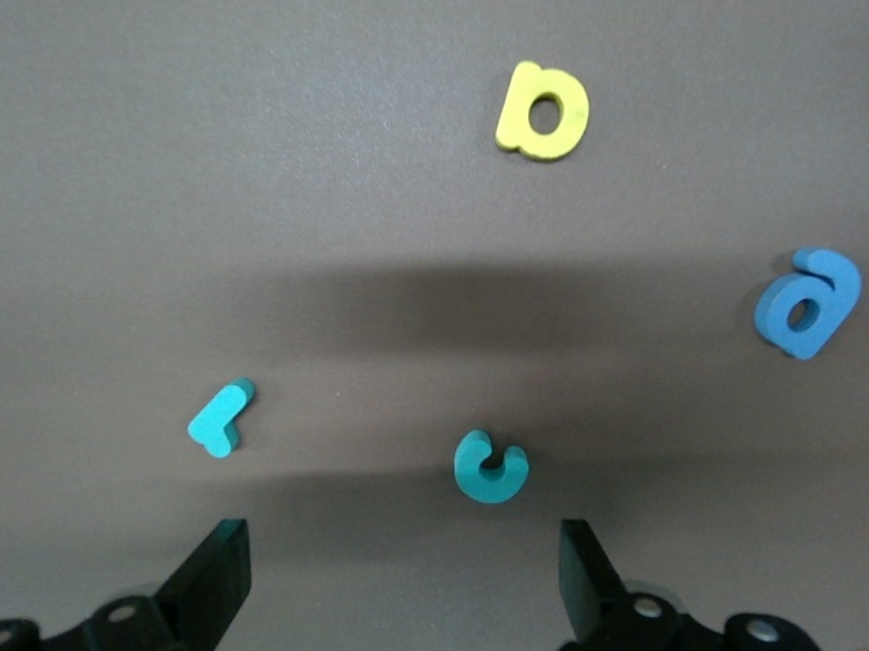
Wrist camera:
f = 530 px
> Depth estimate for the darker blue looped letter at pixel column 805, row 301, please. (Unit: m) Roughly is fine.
0.17 m
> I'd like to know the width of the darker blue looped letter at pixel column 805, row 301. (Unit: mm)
34 mm
